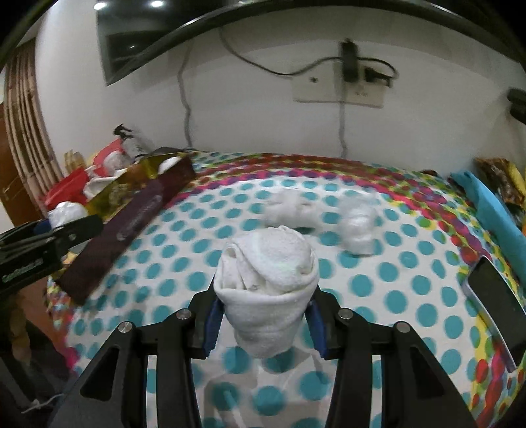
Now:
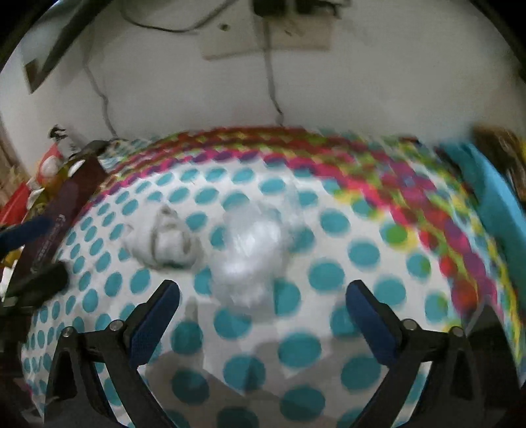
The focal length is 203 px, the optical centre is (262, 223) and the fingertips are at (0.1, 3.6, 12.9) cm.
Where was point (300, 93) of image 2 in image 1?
[360, 137]
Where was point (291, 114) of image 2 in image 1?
[352, 151]
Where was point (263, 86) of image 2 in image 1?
[336, 128]
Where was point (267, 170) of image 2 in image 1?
[345, 185]
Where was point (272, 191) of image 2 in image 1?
[353, 196]
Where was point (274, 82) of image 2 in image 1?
[344, 127]
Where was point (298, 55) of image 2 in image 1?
[362, 110]
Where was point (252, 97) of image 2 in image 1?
[326, 135]
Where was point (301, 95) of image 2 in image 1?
[361, 138]
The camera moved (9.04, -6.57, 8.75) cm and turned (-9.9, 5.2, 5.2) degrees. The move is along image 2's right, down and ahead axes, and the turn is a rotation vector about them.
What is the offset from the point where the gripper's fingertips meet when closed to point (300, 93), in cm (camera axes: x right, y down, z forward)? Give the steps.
Same point in image 1: (360, 137)
Lens distortion: too large to triangulate
Estimated depth ≈ 22.3 cm
Right of the camera ≈ 5.0 cm
Down from the camera ≈ -17.0 cm
Offset = (right, down, depth) - fingertips = (5.0, -17.0, 22.3) - (0.1, 3.6, 12.9) = (4.9, -20.6, 9.4) cm
Between the fingers? no
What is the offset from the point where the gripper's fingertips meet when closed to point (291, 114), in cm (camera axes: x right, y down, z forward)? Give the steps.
Same point in image 1: (352, 151)
Lens distortion: too large to triangulate
Estimated depth ≈ 25.1 cm
Right of the camera ≈ 4.0 cm
Down from the camera ≈ -15.2 cm
Offset = (right, down, depth) - fingertips = (4.0, -15.2, 25.1) - (0.1, 3.6, 12.9) = (3.9, -18.8, 12.2) cm
Between the fingers? no
